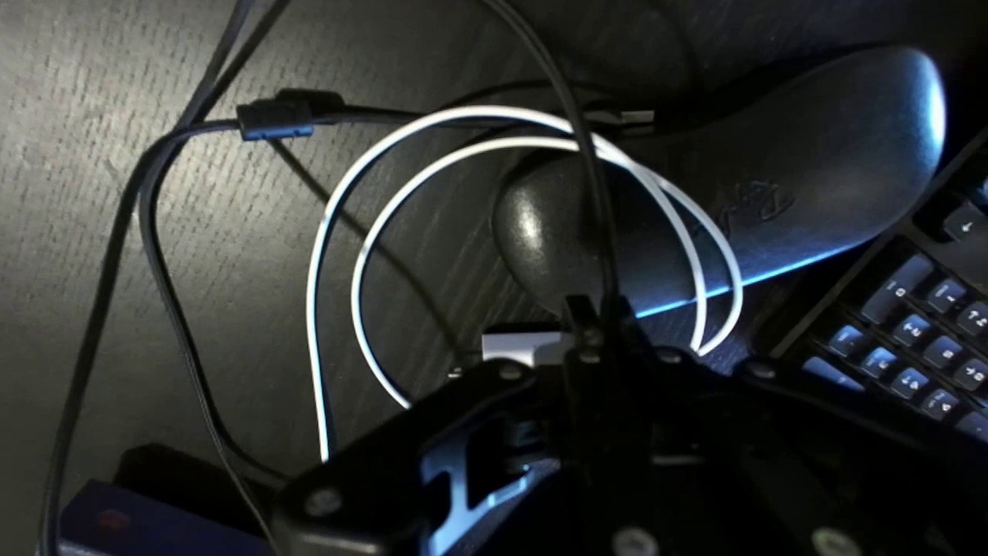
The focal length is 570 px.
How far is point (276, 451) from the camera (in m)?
0.290
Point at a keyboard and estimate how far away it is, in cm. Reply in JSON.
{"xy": [880, 329], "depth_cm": 24.6}
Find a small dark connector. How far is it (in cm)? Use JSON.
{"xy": [272, 118], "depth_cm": 20.5}
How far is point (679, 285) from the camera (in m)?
0.213
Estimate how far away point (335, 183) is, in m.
0.238
